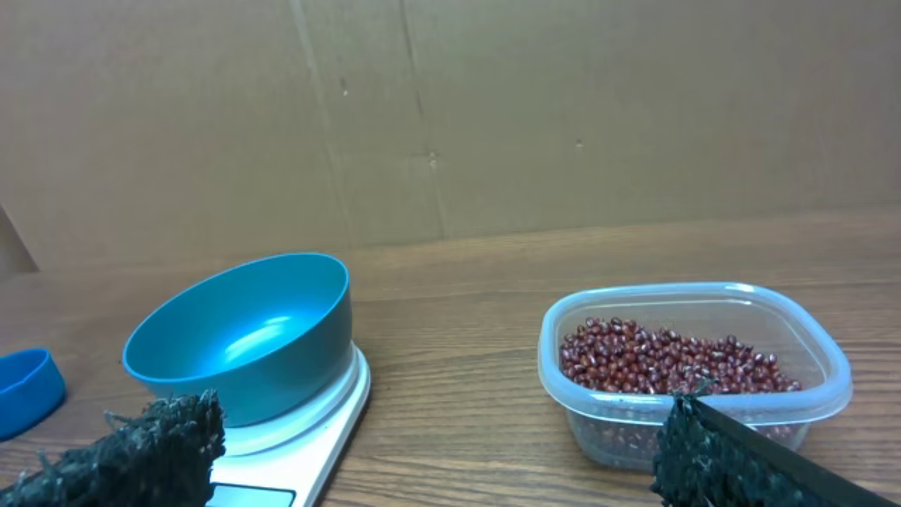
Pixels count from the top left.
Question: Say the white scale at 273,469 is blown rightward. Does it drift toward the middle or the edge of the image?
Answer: The middle

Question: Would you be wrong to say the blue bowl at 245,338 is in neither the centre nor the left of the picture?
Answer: Yes

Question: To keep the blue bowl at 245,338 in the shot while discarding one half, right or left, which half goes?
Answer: Right

